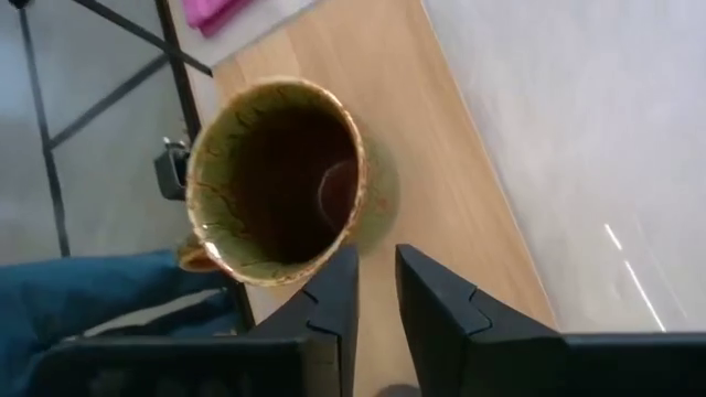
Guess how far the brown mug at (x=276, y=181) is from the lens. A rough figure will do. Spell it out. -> Nine inches.
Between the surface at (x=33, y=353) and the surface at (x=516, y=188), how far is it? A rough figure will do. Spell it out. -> Thirty-one inches.
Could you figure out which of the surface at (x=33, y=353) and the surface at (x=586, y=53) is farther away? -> The surface at (x=33, y=353).
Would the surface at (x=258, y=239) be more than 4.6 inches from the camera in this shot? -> Yes.
